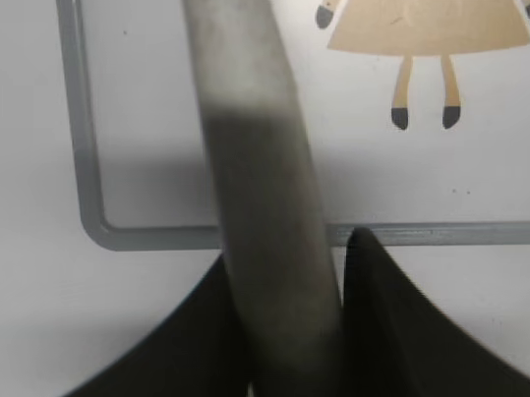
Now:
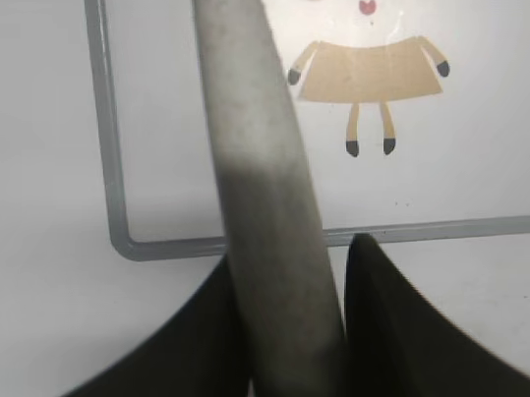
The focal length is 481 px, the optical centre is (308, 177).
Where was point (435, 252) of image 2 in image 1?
[500, 258]
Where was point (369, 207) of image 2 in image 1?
[417, 198]
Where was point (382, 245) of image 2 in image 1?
[431, 246]
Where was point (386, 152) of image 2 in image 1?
[447, 125]
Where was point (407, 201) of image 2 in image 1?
[469, 192]
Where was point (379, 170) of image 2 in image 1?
[435, 148]
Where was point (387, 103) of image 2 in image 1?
[452, 57]
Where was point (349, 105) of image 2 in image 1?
[399, 59]
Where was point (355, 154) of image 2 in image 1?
[403, 127]
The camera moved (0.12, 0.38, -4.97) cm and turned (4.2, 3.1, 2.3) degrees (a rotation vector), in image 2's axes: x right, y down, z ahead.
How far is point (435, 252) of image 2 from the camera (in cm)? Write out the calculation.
In image 1: (500, 258)
Lens distortion: small
With the camera's turn undone = (500, 258) rotated by (-4.2, -3.1, -2.3) degrees = (477, 285)
Disparity in x = 477 − 435 = 42 px
Pixels from centre = 477 − 308 = 169 px
Depth = (focal length × move right − pixels from centre × move ahead) ÷ disparity = (481 × 0.12 − 169 × (-4.97)) ÷ 42 = (57.72 − (-839.93)) ÷ 42 = 897.65 ÷ 42 = 21.4 cm
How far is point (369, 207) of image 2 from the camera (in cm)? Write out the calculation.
In image 1: (417, 198)
Lens distortion: small
With the camera's turn undone = (417, 198) rotated by (-4.2, -3.1, -2.3) degrees = (392, 229)
Disparity in x = 392 − 369 = 23 px
Pixels from centre = 392 − 308 = 84 px
Depth = (focal length × move right − pixels from centre × move ahead) ÷ disparity = (481 × 0.12 − 84 × (-4.97)) ÷ 23 = (57.72 − (-417.48)) ÷ 23 = 475.2 ÷ 23 = 20.7 cm
